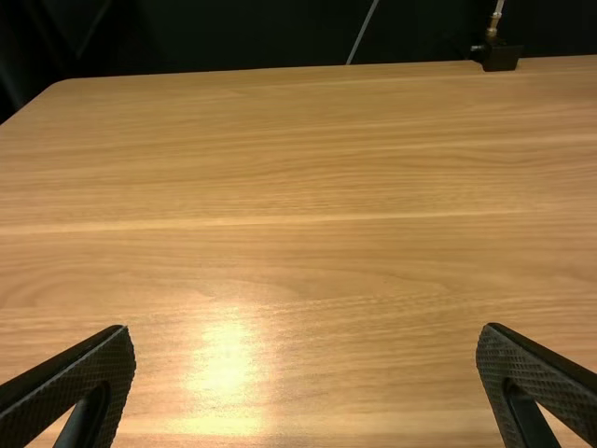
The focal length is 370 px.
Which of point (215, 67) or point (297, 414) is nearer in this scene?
point (297, 414)

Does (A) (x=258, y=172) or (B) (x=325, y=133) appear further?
(B) (x=325, y=133)

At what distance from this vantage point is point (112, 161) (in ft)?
1.288

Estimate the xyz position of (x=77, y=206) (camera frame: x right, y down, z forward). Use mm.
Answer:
(-210, -15, 339)

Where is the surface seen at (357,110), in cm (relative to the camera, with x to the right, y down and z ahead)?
(7.0, -13.9, 45.2)

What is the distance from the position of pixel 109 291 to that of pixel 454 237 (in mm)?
265

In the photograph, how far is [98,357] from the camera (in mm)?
70

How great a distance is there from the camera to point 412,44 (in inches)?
23.44

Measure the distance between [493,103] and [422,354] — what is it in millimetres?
368

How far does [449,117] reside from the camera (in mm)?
432

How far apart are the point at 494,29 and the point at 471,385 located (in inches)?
21.20

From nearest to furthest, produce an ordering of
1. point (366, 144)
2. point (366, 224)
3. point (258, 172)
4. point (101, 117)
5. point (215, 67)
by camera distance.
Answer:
point (366, 224), point (258, 172), point (366, 144), point (101, 117), point (215, 67)

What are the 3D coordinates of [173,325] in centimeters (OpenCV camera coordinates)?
(-8.5, 6.8, 24.2)

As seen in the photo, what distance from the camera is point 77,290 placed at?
0.267 m

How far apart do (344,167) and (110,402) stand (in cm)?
31.8

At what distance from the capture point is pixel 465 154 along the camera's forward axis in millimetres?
373

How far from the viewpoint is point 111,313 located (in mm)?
251

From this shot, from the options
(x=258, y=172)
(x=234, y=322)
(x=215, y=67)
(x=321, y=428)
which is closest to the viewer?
(x=321, y=428)

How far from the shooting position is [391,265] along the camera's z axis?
0.271 metres

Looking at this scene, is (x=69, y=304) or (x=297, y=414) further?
(x=69, y=304)

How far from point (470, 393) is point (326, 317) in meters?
0.093

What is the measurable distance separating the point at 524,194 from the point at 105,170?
1.348 feet

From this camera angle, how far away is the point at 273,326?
0.781 ft
